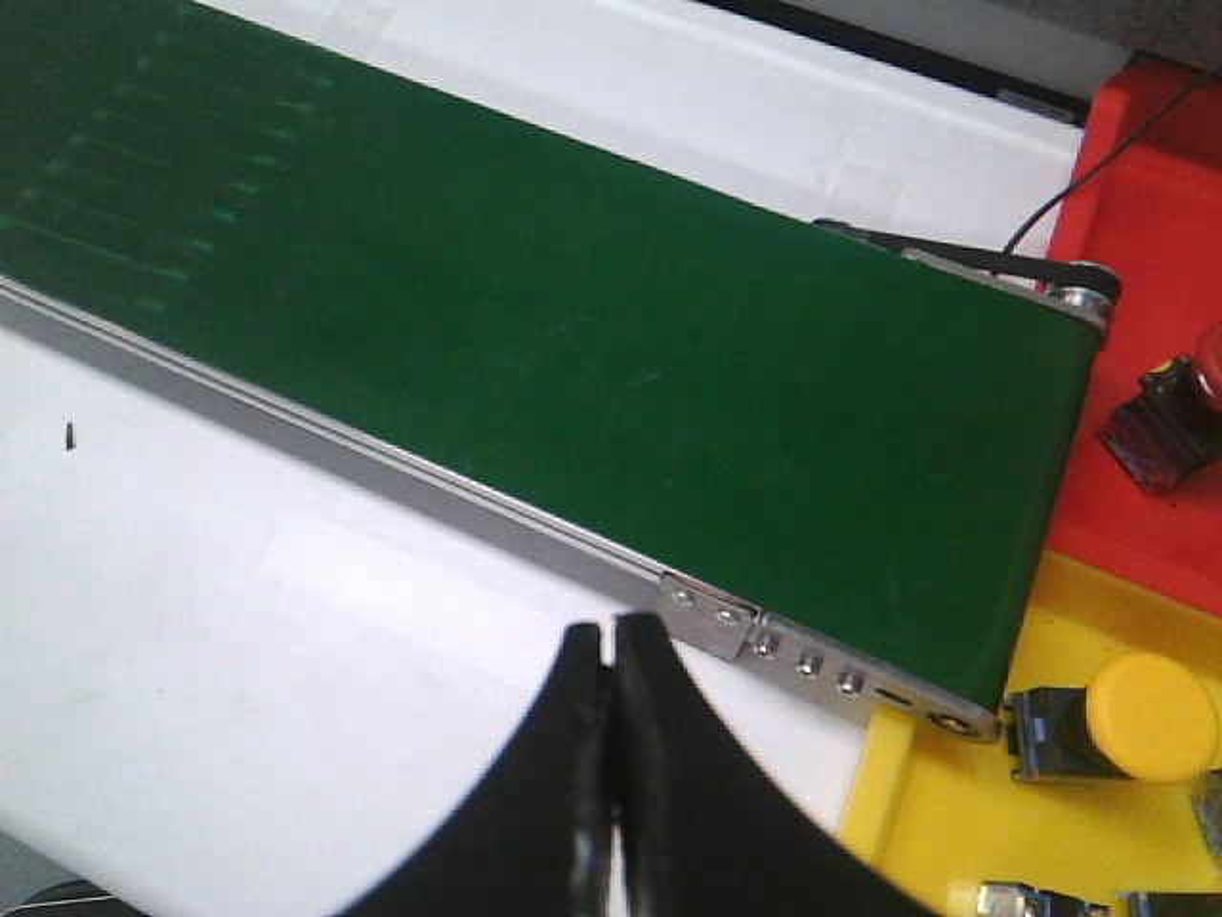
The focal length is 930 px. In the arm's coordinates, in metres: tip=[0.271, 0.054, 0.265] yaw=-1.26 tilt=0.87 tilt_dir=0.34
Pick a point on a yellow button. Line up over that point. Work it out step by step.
Yellow button: at (1152, 717)
Going straight down, the gripper lands at: (650, 866)
Offset right in the picture: about 0.149 m
Offset up in the picture: about 0.030 m
Picture right, in the arm's axes = (cos(yaw), sin(yaw)) = (cos(-1.26), sin(-1.26)) = (0.306, -0.952)
Picture up, in the arm's axes = (-sin(yaw), cos(yaw)) = (0.952, 0.306)
Move = offset right * picture right + offset up * picture up = 0.149 * (0.306, -0.952) + 0.030 * (0.952, 0.306) = (0.074, -0.133) m
New position = tip + move = (0.271, 0.054) + (0.074, -0.133) = (0.345, -0.079) m
Distance to move = sqrt(0.074^2 + (-0.133)^2) = 0.152 m
Lined up to begin with (within 0.02 m)? 0.152 >= 0.02, so no
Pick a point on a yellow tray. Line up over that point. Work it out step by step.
Yellow tray: at (940, 816)
Going straight down, the gripper lands at: (650, 866)
Offset right in the picture: about 0.104 m
Offset up in the picture: about 0.014 m
Picture right, in the arm's axes = (cos(yaw), sin(yaw)) = (cos(-1.26), sin(-1.26)) = (0.306, -0.952)
Picture up, in the arm's axes = (-sin(yaw), cos(yaw)) = (0.952, 0.306)
Move = offset right * picture right + offset up * picture up = 0.104 * (0.306, -0.952) + 0.014 * (0.952, 0.306) = (0.045, -0.095) m
New position = tip + move = (0.271, 0.054) + (0.045, -0.095) = (0.316, -0.041) m
Distance to move = sqrt(0.045^2 + (-0.095)^2) = 0.105 m
Lined up to begin with (within 0.02 m)? 0.105 >= 0.02, so no
